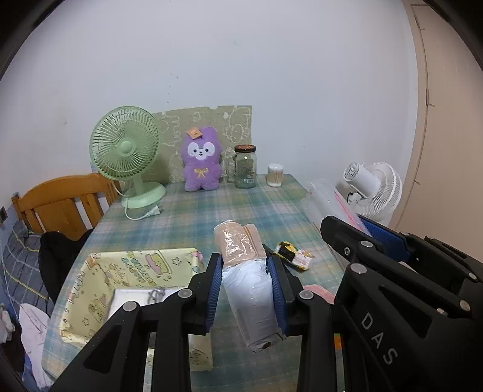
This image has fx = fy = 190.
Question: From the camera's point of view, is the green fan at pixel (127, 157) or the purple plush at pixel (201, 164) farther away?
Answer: purple plush

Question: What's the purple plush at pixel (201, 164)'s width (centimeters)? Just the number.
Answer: 13.1

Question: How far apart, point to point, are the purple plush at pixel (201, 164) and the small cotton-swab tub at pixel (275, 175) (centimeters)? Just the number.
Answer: 25.4

